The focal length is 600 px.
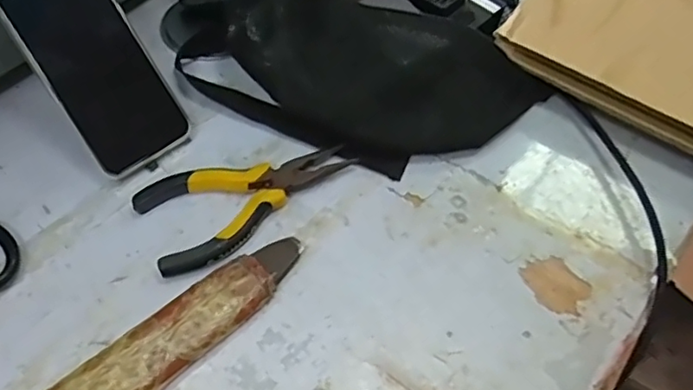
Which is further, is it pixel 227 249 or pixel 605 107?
pixel 605 107

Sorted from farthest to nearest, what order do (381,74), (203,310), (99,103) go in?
(381,74) → (99,103) → (203,310)

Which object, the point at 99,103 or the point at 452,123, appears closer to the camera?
the point at 99,103

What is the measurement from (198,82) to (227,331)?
0.720 ft

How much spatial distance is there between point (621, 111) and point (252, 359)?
33.2cm

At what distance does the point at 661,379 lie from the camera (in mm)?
1093

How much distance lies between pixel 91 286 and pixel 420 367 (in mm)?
213

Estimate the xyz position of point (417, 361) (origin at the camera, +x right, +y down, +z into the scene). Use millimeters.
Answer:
(41, 101, 371)

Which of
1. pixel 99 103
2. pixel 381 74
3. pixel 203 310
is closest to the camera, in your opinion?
pixel 203 310

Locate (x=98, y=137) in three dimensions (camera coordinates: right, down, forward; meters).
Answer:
(-0.176, -0.040, 0.403)

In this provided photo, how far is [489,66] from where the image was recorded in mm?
470

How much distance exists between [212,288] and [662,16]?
1.570 feet

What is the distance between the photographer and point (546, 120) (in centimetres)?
50.9

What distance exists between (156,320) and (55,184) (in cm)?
13.8

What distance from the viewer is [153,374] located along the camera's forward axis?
330 mm

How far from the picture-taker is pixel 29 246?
37.8 cm

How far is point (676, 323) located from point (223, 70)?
3.218ft

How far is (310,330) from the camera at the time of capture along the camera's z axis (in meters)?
0.375

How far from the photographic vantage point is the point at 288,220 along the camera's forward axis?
0.415 meters

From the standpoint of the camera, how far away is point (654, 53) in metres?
0.622

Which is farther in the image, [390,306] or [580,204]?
[580,204]

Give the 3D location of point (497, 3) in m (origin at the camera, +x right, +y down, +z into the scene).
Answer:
(0.126, -0.164, 0.523)

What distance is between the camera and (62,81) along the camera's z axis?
39.3cm
